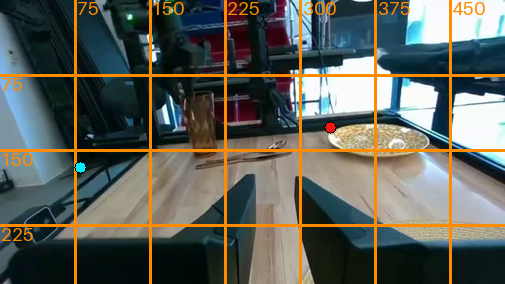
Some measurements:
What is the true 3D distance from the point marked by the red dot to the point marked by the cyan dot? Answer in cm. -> About 315.3 centimeters.
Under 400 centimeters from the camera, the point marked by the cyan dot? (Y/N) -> Y.
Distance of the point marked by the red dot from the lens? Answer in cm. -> About 76.5 centimeters.
